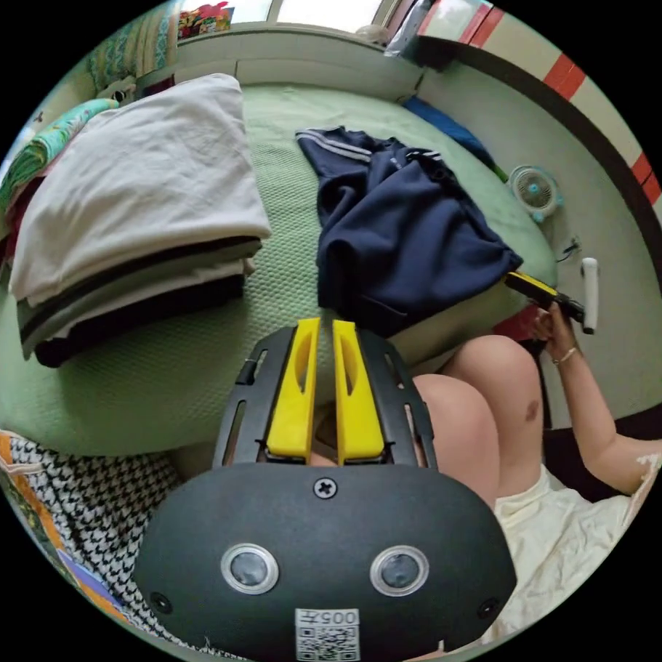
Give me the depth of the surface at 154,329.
169 mm.
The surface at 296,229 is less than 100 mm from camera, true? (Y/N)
N.
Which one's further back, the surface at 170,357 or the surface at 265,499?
The surface at 170,357.
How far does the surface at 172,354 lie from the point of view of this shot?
173 mm.
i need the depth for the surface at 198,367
181 mm.
